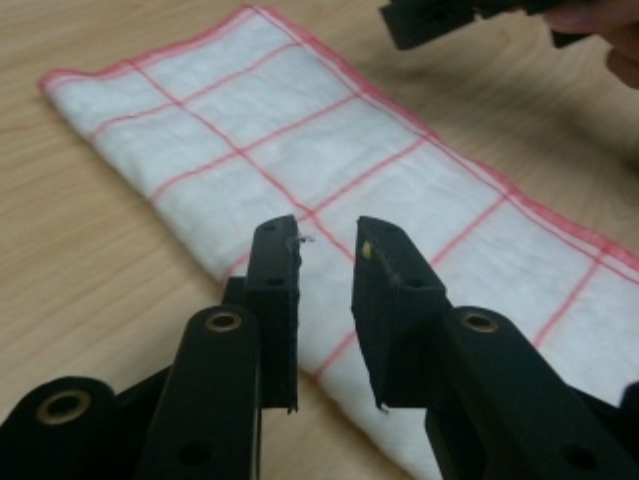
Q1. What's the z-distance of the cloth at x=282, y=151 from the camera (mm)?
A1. 191 millimetres

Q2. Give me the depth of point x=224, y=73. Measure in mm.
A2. 219 millimetres

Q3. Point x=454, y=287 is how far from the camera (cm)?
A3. 17.3 centimetres

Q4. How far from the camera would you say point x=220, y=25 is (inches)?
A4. 9.6 inches

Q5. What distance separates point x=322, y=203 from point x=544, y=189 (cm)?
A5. 12.3 centimetres

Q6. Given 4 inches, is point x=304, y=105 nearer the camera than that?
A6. No

